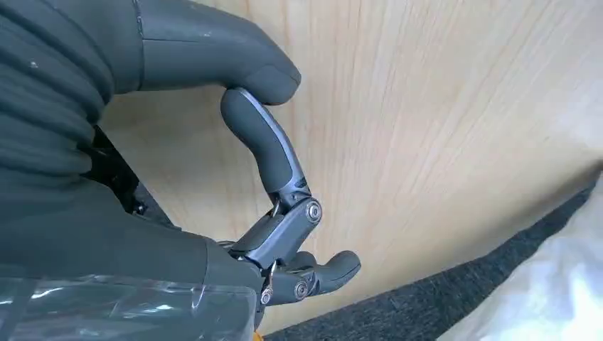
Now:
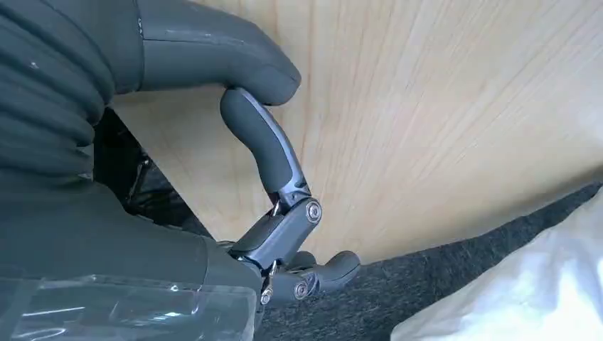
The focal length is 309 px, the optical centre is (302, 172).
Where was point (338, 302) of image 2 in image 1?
[348, 339]
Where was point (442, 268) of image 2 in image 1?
[452, 294]
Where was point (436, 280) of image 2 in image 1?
[447, 307]
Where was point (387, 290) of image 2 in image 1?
[398, 322]
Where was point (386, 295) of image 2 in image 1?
[398, 328]
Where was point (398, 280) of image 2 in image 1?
[408, 311]
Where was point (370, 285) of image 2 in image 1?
[379, 319]
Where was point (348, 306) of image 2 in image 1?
out of view
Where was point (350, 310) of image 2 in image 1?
out of view
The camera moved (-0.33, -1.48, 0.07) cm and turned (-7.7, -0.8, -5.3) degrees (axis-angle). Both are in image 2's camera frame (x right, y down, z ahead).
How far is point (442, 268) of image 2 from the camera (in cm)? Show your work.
Same point in image 1: (452, 294)
Lens distortion: small
Without the rotation = (452, 294) rotated by (7.7, 0.8, 5.3) degrees = (441, 262)
Disparity in y = 262 − 268 = -6 px, too small to triangulate
Depth ≈ 72.6 cm
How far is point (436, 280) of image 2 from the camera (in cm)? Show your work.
Same point in image 1: (447, 307)
Lens distortion: small
Without the rotation = (447, 307) rotated by (7.7, 0.8, 5.3) degrees = (434, 273)
Disparity in y = 273 − 280 = -7 px, too small to triangulate
Depth ≈ 71.1 cm
